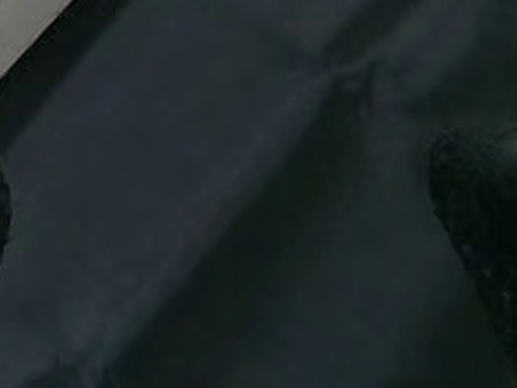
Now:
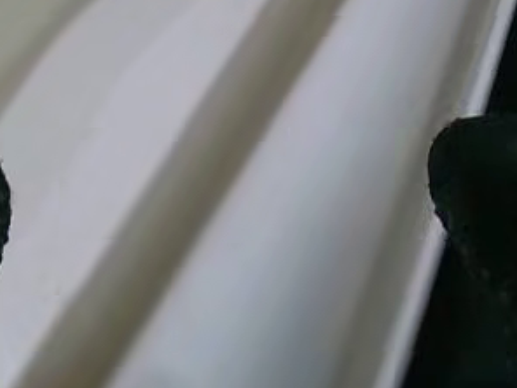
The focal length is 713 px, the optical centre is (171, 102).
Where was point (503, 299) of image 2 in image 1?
on the gripper
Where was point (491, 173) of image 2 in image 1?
on the gripper
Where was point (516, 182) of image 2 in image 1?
on the gripper
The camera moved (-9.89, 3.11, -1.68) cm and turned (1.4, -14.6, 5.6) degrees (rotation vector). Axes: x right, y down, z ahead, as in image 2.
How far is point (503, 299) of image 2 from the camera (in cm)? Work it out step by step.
Same point in image 1: it moves with the camera, so can't triangulate
Depth by eye: about 8.3 cm
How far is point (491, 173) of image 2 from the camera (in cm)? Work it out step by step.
Same point in image 1: it moves with the camera, so can't triangulate
Depth by eye: about 8.4 cm
